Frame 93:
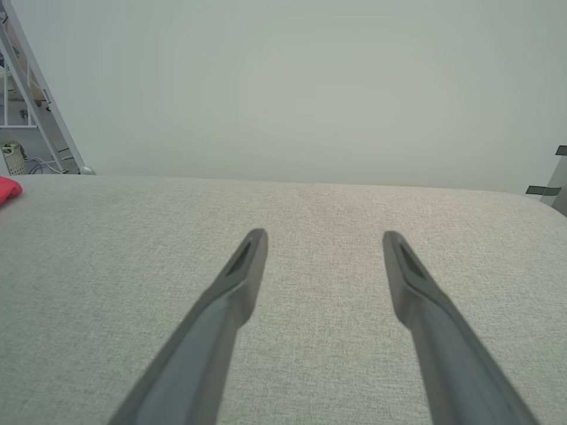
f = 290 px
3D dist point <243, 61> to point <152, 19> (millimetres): 193
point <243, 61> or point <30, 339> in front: point <30, 339>
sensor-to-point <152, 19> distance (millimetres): 577
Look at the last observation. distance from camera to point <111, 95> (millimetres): 707
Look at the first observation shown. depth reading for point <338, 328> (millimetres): 243
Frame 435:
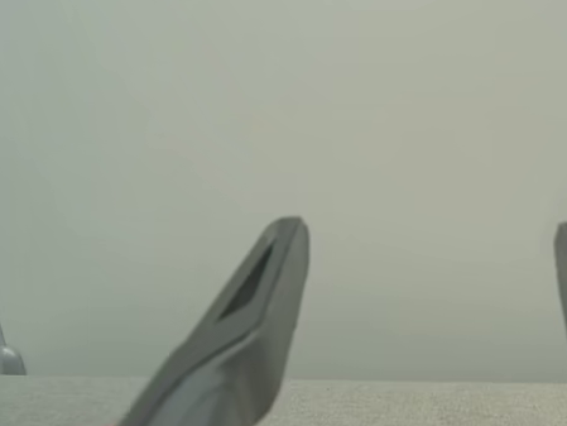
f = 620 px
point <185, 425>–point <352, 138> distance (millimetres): 586
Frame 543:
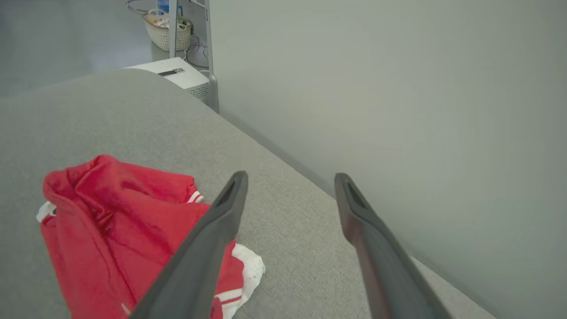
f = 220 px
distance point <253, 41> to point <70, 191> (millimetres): 506
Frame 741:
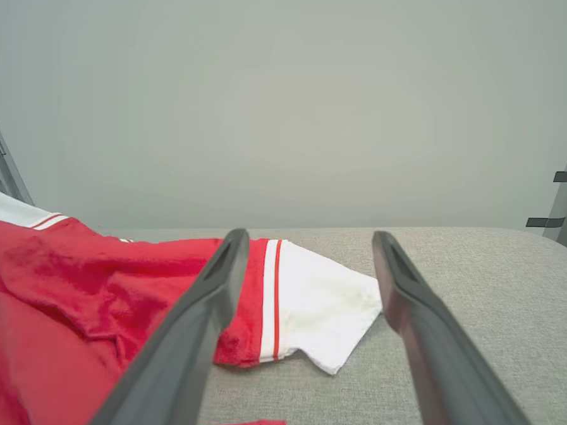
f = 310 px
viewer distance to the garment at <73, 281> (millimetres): 263
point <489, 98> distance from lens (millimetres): 467
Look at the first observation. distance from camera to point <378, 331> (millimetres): 237
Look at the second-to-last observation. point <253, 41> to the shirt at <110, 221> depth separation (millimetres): 338
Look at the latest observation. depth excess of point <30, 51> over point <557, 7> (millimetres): 218
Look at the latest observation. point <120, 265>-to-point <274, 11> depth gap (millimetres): 211
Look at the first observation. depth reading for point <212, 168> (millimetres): 745
